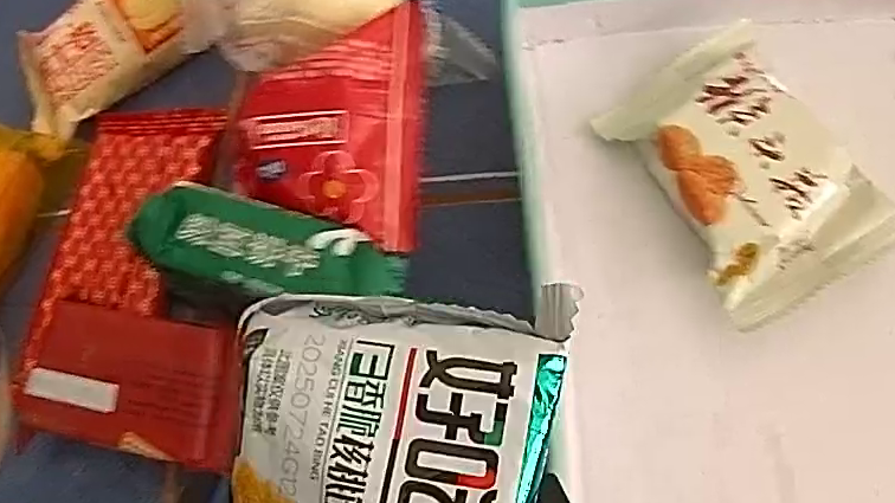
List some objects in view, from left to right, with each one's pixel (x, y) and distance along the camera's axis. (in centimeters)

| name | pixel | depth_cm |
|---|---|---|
| red snack package | [133, 158] | 25.4 |
| red snack package | [161, 388] | 20.0 |
| green snack package | [211, 246] | 19.0 |
| red snack package | [336, 133] | 19.3 |

